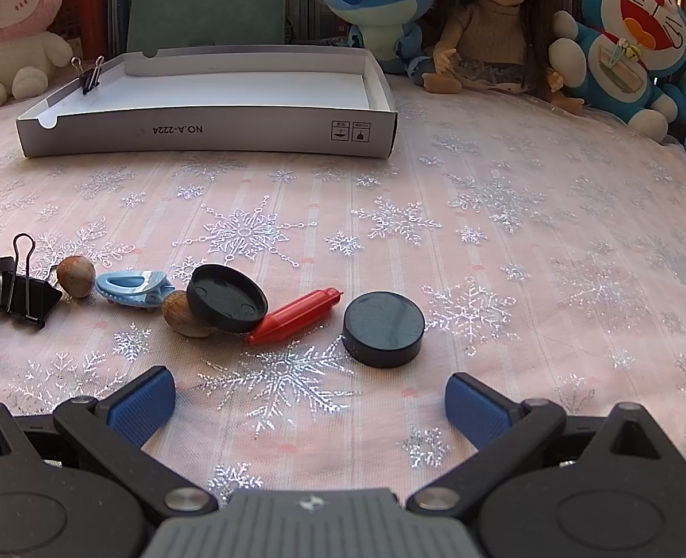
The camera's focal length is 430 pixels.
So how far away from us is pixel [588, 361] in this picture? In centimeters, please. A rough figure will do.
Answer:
About 17 cm from the camera.
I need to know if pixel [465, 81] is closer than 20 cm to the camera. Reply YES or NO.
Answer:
NO.
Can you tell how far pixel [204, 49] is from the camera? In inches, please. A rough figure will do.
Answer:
17 in, roughly.
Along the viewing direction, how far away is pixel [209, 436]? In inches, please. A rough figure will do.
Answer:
Close to 5 in.
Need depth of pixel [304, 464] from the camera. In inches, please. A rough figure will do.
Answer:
Depth: 5 in.
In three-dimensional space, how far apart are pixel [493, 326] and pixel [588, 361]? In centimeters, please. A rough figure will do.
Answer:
5 cm
